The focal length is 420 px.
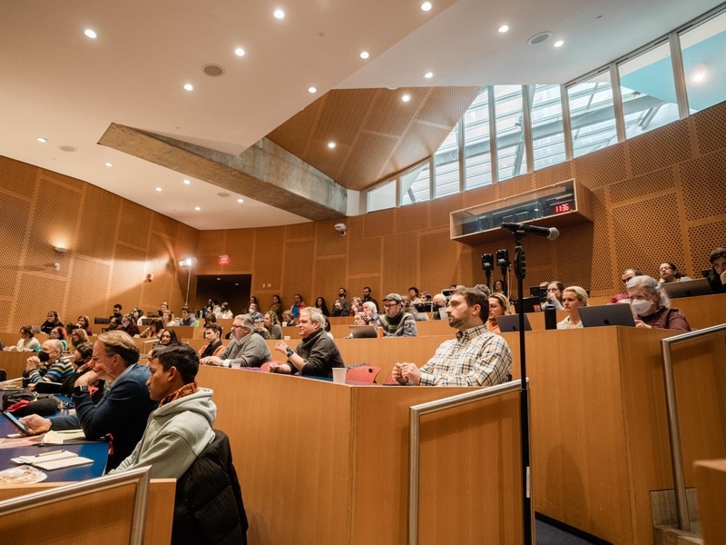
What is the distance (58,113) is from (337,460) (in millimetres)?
6926

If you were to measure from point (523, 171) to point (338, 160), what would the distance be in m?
3.86

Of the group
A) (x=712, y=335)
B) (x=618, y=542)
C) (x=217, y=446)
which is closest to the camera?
(x=217, y=446)

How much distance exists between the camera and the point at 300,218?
10.7 meters

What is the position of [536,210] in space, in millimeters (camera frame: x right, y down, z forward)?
(2752, -989, 6739)

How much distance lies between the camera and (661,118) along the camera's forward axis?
6.11 m

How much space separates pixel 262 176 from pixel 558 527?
23.9 feet

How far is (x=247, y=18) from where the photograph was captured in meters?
4.45

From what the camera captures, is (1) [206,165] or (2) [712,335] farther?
(1) [206,165]

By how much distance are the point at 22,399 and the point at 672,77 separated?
8.33m

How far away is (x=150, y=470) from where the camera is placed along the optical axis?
123cm

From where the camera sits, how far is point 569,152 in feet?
23.3

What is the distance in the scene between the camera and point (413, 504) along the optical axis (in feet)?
5.16

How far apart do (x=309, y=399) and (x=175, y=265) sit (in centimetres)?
1047

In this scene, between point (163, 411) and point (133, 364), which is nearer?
point (163, 411)

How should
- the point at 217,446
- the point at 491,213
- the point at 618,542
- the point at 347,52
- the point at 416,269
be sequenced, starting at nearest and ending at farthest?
the point at 217,446, the point at 618,542, the point at 347,52, the point at 491,213, the point at 416,269

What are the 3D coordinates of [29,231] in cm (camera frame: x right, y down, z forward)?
(-658, -82, 801)

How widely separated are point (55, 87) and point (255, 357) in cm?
482

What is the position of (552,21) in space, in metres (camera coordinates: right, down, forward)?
(2.46, -3.27, 5.53)

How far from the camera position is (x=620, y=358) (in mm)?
2135

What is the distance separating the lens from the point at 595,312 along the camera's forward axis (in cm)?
248

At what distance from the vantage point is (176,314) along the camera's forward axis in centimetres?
1119

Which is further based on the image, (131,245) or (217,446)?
(131,245)
